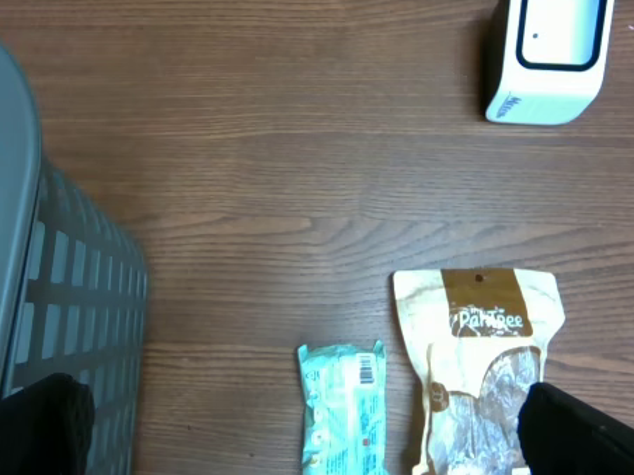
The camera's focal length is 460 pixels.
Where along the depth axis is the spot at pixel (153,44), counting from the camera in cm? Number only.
47.3
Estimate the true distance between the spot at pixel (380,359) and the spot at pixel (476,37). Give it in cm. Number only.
34.5
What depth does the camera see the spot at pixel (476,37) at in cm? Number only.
48.1
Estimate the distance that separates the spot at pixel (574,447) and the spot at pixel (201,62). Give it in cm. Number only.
47.7
